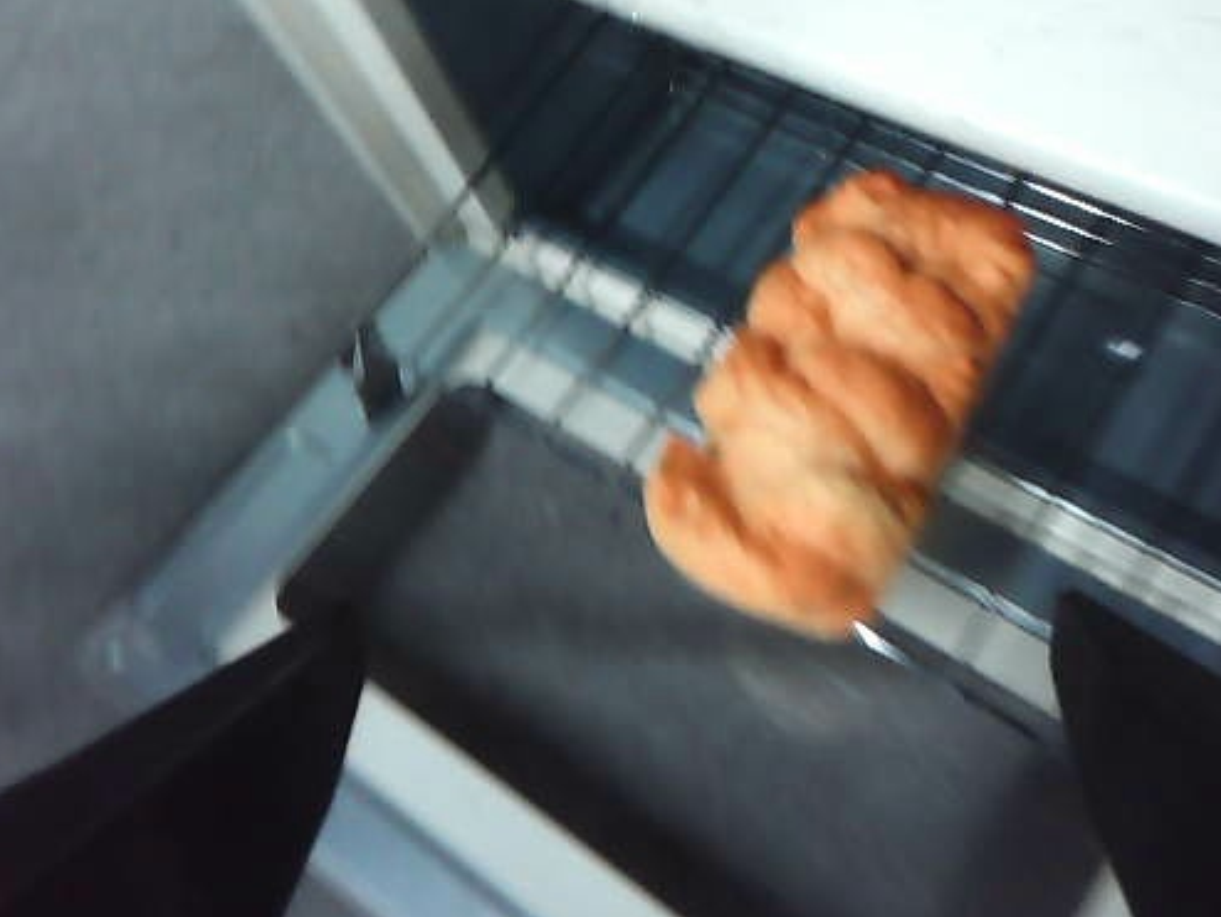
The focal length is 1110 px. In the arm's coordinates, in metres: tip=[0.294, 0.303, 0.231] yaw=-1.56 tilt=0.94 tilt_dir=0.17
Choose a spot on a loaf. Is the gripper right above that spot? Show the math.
Loaf: pixel (841, 396)
Spot straight below the gripper: (874, 880)
Error right in the picture ≈ 0.010 m (measured parallel to the ground, though from here the point appears left of the landing spot)
Error up in the picture ≈ 0.072 m
Picture right, in the arm's axes = (cos(yaw), sin(yaw)) = (cos(-1.56), sin(-1.56)) = (0.011, -1.000)
Picture up, in the arm's axes = (-sin(yaw), cos(yaw)) = (1.000, 0.011)
Move = error right · picture right + error up · picture up = 0.010 · (0.011, -1.000) + 0.072 · (1.000, 0.011) = (0.072, -0.009) m
Goal = tip + move = (0.294, 0.303) + (0.072, -0.009) = (0.366, 0.294) m
Distance to move = √(0.072² + (-0.009)²) = 0.073 m
Lined up (within 0.02 m)? 0.073 ≥ 0.02, so no
